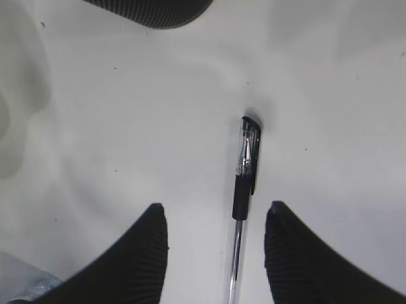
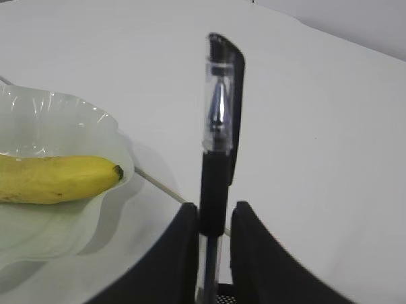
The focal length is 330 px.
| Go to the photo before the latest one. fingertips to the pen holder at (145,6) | Left by 0.031 m, then up by 0.067 m, then forward by 0.075 m. |
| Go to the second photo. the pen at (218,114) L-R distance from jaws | Right by 0.002 m. |
